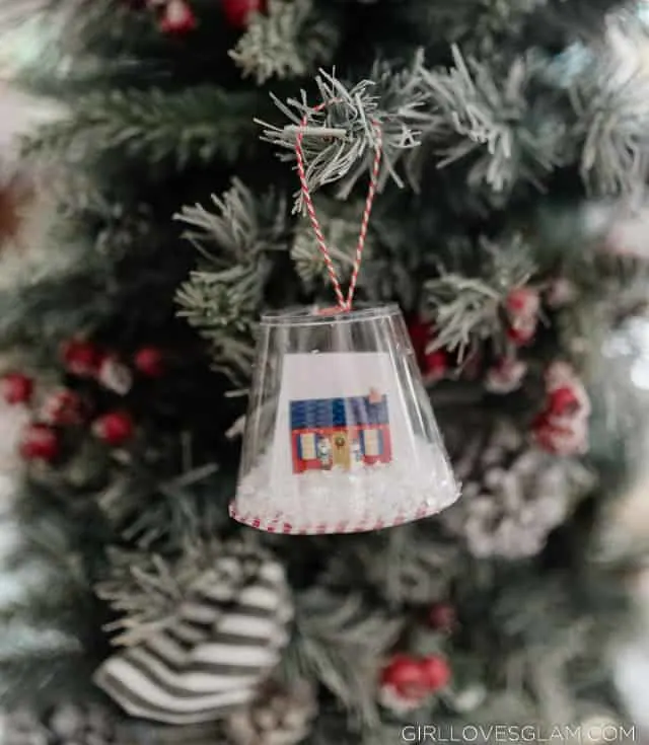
[request] Range to the artificial pine branch at (x=152, y=128) (centimetres)? Roughly is fine. Just the number.
[reply] 47
[request] How far from the artificial pine branch at (x=152, y=128) is the pine cone at (x=511, y=495) (centimetres)? Roughly is fine. Just the number.
[reply] 21
[request] Is the twine loop at (x=315, y=222) less than 20 cm away from where the picture was taken? (Y/N)
[reply] N
[request] Work out which of the pine cone at (x=511, y=495) and the clear plastic cup ornament at (x=340, y=414) is closer to the camera.
[reply] clear plastic cup ornament
[request] So how far away from us is the surface at (x=150, y=350) in this picture (centimetres)? Roughly is fine. Just the number.
[reply] 51
[request] Let me know whether the surface at (x=143, y=503) is farther from the camera than 100 cm. (Y/N)
[reply] N
[request] Give me the range from the camera to the surface at (x=426, y=554). I need it in centimetres. Roughly is fine. Just the number.
[reply] 51
[request] What's the straight distance from the twine loop at (x=315, y=222) over to the clear plastic cup ornament at (x=340, y=414) (centimetres)? Roughly is fine. Just the number.
[reply] 6
